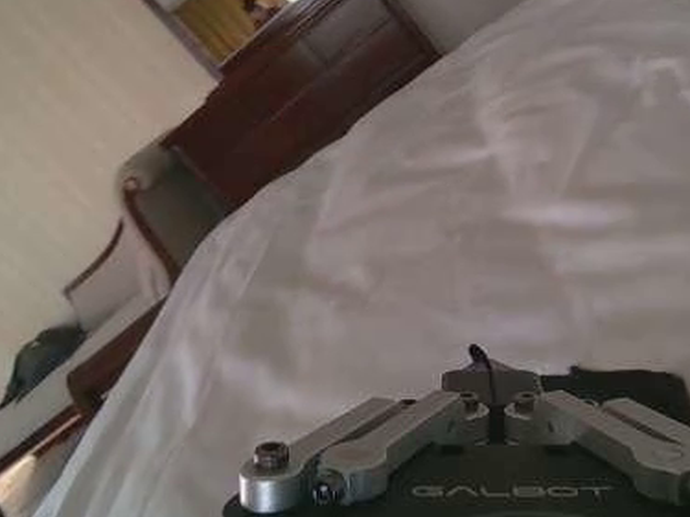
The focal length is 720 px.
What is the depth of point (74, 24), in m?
3.314
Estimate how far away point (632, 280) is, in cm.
42.5
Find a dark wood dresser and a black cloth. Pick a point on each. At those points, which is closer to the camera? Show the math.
Dark wood dresser: at (339, 50), depth ≈ 296.5 cm
Black cloth: at (52, 344), depth ≈ 353.9 cm
Comparison: 296.5 < 353.9
Closer: dark wood dresser
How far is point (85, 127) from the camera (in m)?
3.487
